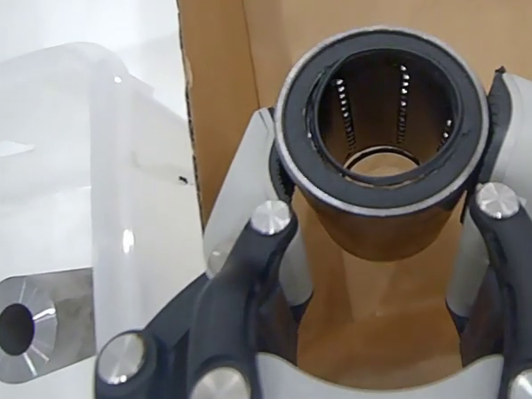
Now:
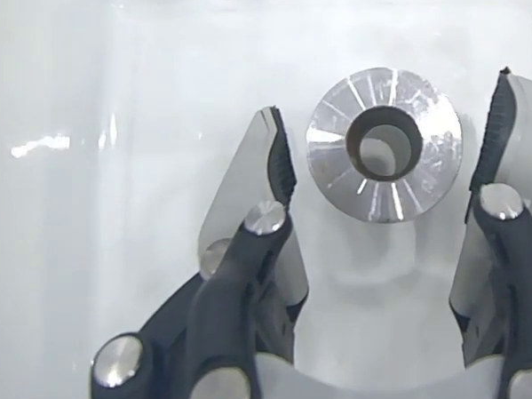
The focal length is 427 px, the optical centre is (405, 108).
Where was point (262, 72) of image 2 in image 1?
[25, 259]
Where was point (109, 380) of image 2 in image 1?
on the gripper
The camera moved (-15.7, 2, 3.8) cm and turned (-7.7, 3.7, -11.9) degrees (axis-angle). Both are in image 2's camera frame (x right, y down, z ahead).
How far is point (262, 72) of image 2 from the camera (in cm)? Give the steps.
In image 1: (25, 259)
Lens distortion: too large to triangulate
Depth ≈ 15.5 cm
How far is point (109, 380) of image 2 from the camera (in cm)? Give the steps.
In image 1: it moves with the camera, so can't triangulate
Depth ≈ 6.2 cm
